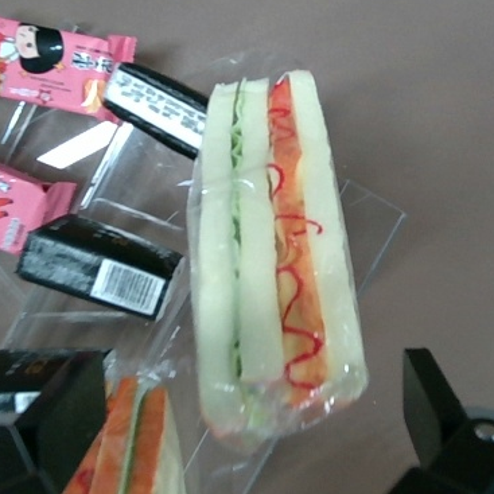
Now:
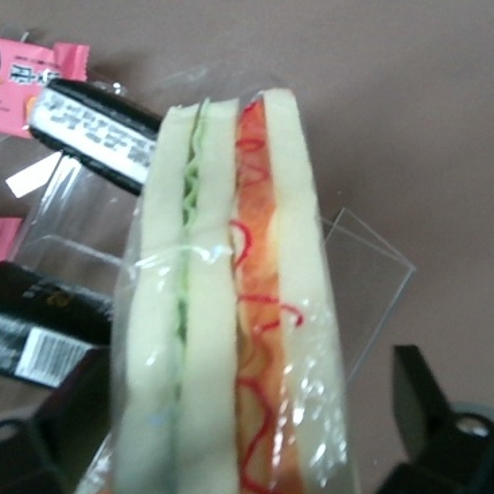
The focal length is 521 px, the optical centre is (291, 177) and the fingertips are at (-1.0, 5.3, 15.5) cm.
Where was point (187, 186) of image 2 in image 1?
[234, 141]
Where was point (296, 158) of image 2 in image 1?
[315, 121]
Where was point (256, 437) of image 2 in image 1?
[292, 300]
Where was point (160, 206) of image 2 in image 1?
[214, 154]
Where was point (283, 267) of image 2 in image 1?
[307, 196]
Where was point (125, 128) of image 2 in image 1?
[179, 101]
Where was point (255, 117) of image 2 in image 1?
[282, 92]
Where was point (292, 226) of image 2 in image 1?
[314, 168]
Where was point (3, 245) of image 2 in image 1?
[62, 205]
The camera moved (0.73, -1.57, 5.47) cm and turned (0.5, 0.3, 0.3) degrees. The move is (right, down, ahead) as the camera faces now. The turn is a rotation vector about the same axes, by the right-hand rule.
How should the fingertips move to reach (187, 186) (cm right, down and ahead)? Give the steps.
Match in image 1: (234, 141)
Lens distortion: small
With the camera's turn undone = (234, 141) rotated by (-0.5, -0.3, -0.3) degrees = (231, 146)
Shift in x = 231 - 187 = 44 px
Pixels from centre = 231 - 291 = -60 px
Depth = (focal length × move right - pixels from centre × move ahead) / shift = (521 × 0.73 - (-60) × 5.47) / 44 = (380.33 - (-328.2)) / 44 = 708.53 / 44 = 16.1 cm
Right of the camera = (x - centre x) × depth / focal length = (187 - 291) × 16.1 / 521 = -3.2 cm
Down from the camera = (y - centre y) × depth / focal length = (186 - 177) × 16.1 / 521 = 0.3 cm
From the fingertips = (right, down, depth) - fingertips = (-3.2, 0.3, 16.1) - (-1.0, 5.3, 15.5) = (-2.2, -5.0, 0.6) cm
Is that point where the fingertips would close? no
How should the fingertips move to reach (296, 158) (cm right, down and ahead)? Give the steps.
Match in image 1: (315, 121)
Lens distortion: small
With the camera's turn undone = (315, 121) rotated by (-0.5, -0.3, -0.3) degrees = (312, 125)
Shift in y = 125 - 158 = -33 px
Pixels from centre = 125 - 177 = -52 px
Depth = (focal length × move down - pixels from centre × move ahead) / shift = (521 × (-1.57) - (-52) × 5.47) / (-33) = (-817.97 - (-284.44)) / (-33) = -533.53 / (-33) = 16.2 cm
Right of the camera = (x - centre x) × depth / focal length = (296 - 291) × 16.2 / 521 = 0.2 cm
Down from the camera = (y - centre y) × depth / focal length = (158 - 177) × 16.2 / 521 = -0.6 cm
From the fingertips = (right, down, depth) - fingertips = (0.2, -0.6, 16.2) - (-1.0, 5.3, 15.5) = (1.2, -5.9, 0.7) cm
Is that point where the fingertips would close? no
